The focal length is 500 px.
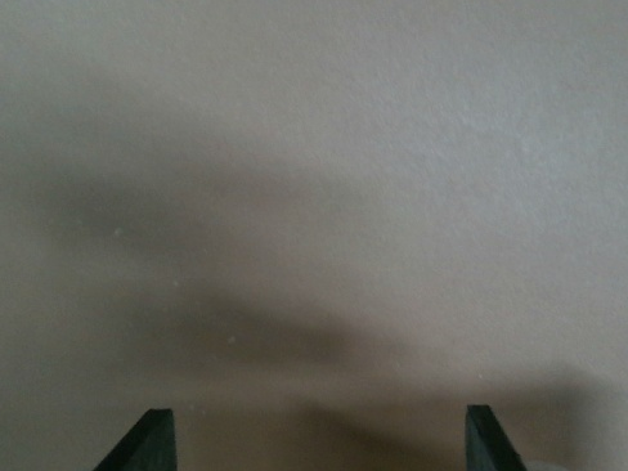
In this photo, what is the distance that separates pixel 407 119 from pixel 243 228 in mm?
79

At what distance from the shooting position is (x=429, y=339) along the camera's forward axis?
0.692ft

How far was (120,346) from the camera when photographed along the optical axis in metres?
0.214

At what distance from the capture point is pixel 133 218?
20.5cm

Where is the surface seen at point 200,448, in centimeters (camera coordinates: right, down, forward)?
(-4.9, 9.2, 22.1)

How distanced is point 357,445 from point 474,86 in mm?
161

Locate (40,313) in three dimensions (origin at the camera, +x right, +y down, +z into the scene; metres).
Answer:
(-0.111, 0.032, 0.212)

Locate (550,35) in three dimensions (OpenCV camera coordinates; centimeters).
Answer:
(9.4, -8.0, 18.9)

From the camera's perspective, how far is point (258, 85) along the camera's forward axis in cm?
19.5

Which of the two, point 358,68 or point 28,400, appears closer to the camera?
point 358,68

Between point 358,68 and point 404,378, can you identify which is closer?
point 358,68

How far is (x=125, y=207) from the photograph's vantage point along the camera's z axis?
0.670 ft

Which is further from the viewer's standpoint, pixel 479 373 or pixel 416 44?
pixel 479 373

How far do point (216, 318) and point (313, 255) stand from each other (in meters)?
0.048

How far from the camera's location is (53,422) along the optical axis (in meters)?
0.220

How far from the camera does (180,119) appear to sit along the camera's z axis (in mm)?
198

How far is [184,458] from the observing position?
22.2cm

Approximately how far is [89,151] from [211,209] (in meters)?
0.052

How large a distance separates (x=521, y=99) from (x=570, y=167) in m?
0.035

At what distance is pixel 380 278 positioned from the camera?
0.679ft

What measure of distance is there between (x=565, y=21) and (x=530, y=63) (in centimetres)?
2.1
